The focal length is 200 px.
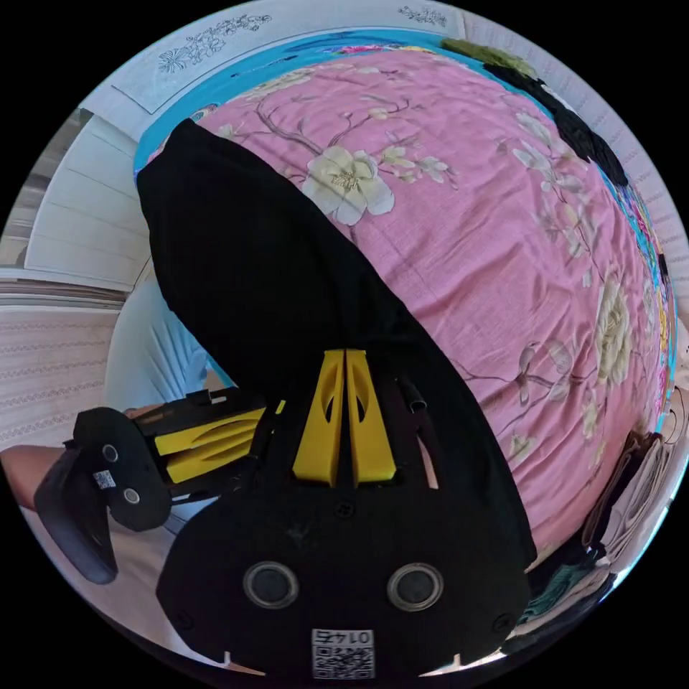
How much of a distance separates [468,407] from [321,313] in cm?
15.1

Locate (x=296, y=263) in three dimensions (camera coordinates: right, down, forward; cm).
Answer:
(-4.1, -7.5, 16.2)

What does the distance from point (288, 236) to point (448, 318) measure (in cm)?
15.7

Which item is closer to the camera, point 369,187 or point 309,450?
point 309,450

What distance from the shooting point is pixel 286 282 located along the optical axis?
0.163 m

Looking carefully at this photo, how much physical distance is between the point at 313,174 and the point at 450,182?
13.9cm

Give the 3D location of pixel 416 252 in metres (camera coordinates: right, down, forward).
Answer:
(0.062, -0.084, 0.155)

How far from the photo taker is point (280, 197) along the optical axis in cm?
15.8

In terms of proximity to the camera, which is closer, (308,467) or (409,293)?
(308,467)

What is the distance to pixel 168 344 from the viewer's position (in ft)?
0.788

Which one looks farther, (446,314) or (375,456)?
(446,314)

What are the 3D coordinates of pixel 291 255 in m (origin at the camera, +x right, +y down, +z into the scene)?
(-0.046, -0.083, 0.161)

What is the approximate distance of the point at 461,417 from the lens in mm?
153

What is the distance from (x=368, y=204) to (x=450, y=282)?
0.101m

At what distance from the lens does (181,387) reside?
0.829 feet

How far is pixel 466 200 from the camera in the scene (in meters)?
0.143

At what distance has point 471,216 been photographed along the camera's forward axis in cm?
14.4

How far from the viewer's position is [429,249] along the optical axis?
0.501 ft

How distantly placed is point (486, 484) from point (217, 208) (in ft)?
1.330

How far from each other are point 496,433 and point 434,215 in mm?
216

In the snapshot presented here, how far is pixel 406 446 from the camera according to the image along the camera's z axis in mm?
66
